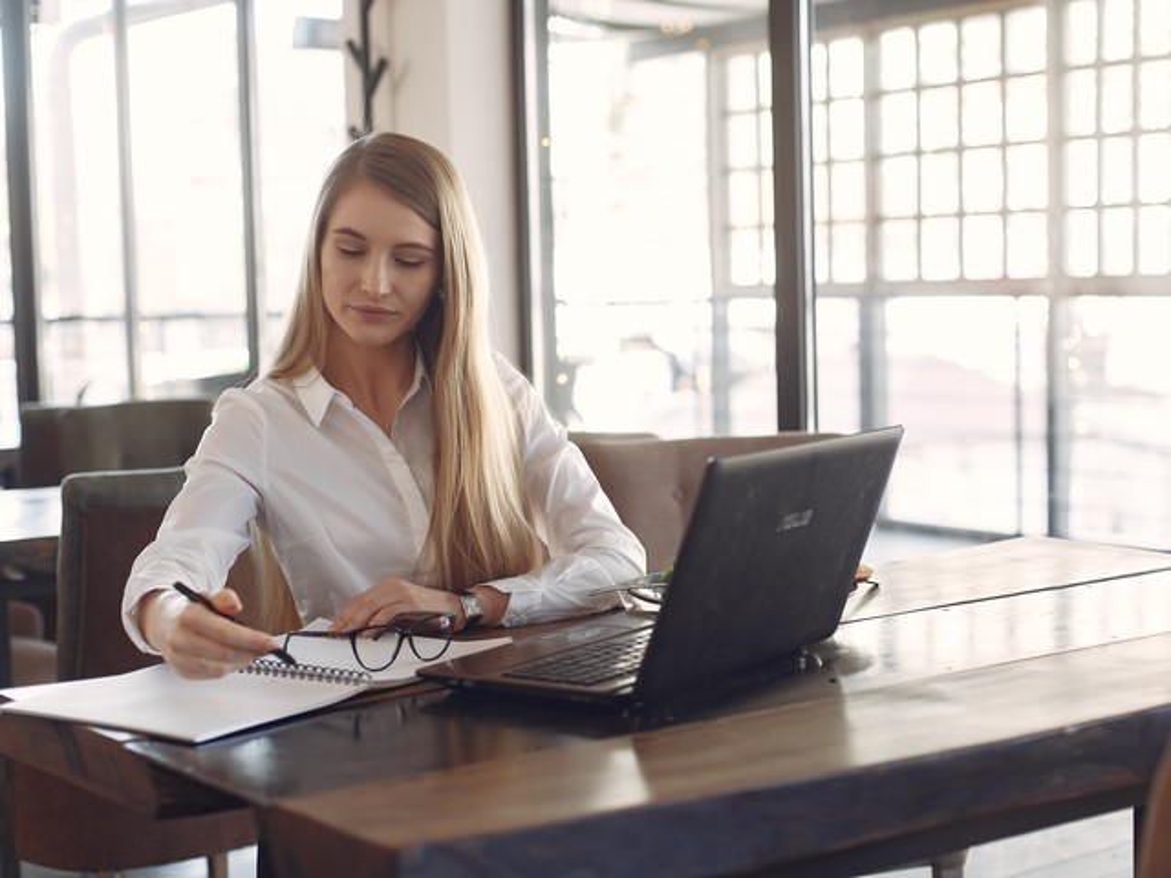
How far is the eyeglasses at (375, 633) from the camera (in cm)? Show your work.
Endpoints: (281, 658), (454, 632)
Actual size ≈ 18.5 cm
Size in the image = √((454 − 281)² + (658 − 632)²) = 175 px
Focal length ≈ 1640 px
Distance from the camera = focal length × actual size / size in the image = 1640 × 18.5 / 175 = 173.4 cm
